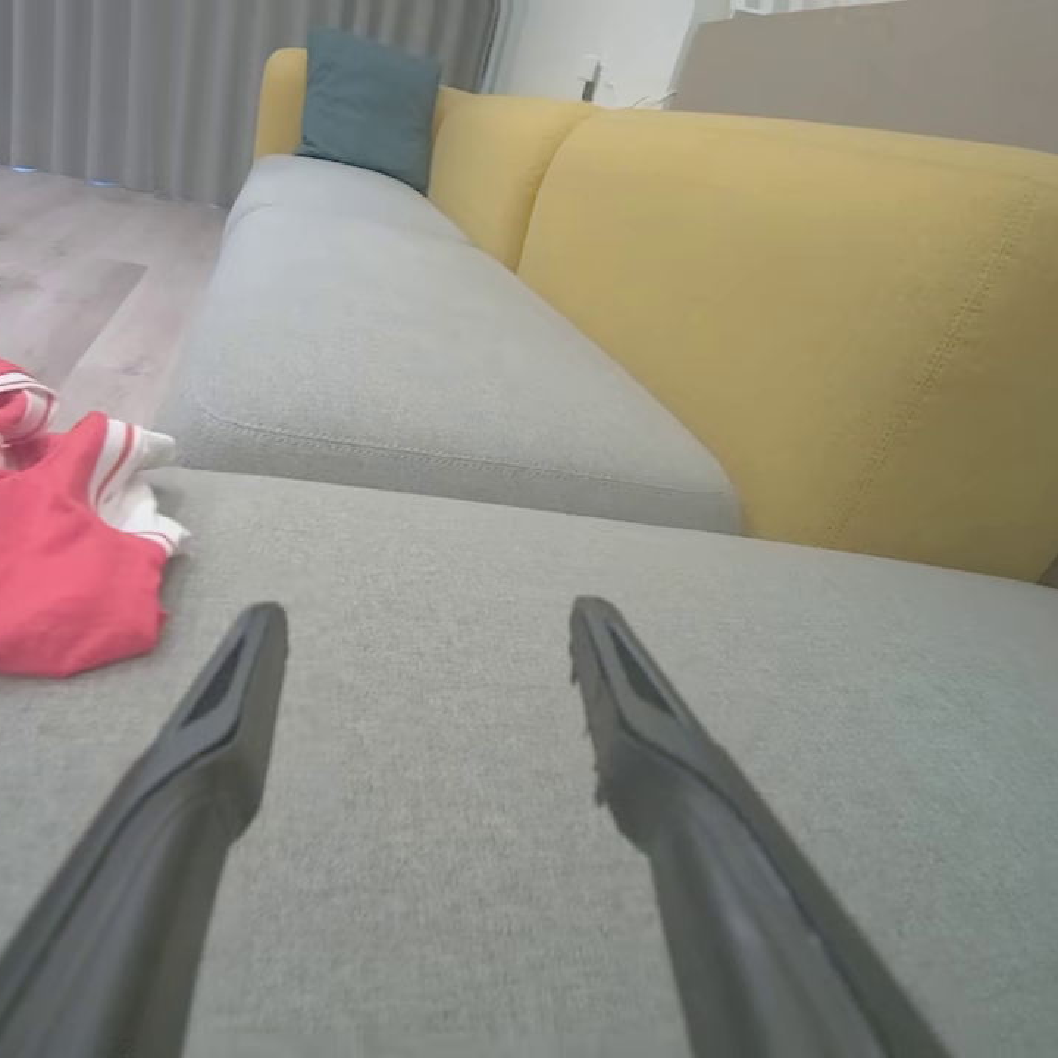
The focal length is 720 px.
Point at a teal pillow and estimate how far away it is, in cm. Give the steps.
Location: (369, 108)
Endpoints: (306, 88), (431, 127)
Apparent span = √((431 - 306)² + (127 - 88)²) = 131 px
Physical span ≈ 43.7 cm
Depth = focal length × physical span / apparent span = 720 × 43.7 / 131 = 240.2 cm
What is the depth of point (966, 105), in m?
0.904
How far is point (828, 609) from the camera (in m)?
0.416
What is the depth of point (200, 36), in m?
2.973
